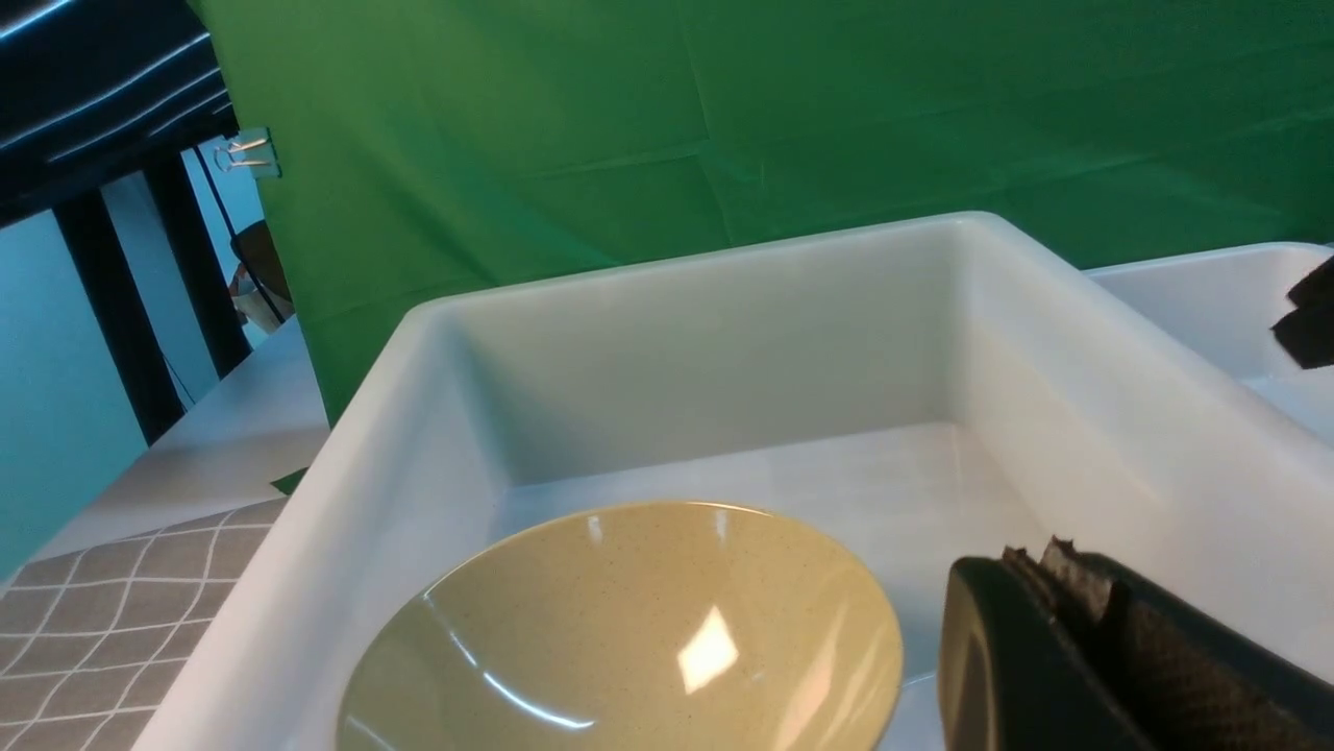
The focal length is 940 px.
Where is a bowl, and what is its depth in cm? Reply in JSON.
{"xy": [664, 624], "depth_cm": 46.1}
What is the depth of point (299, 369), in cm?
107.6
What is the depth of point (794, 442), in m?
0.70
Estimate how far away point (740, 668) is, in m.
0.44
